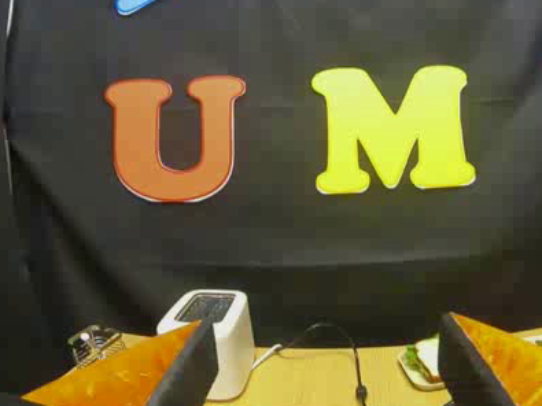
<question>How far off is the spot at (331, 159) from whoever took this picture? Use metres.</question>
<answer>Around 0.873 m.</answer>
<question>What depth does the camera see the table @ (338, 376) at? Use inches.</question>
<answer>28.7 in or so.</answer>
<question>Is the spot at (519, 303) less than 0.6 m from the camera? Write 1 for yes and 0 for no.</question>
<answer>0</answer>
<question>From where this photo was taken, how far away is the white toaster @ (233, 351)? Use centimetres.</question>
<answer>I'd say 66.5 cm.</answer>
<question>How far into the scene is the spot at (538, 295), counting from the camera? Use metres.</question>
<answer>Estimated at 0.841 m.</answer>
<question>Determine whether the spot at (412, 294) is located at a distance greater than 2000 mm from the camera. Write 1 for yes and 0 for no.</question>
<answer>0</answer>
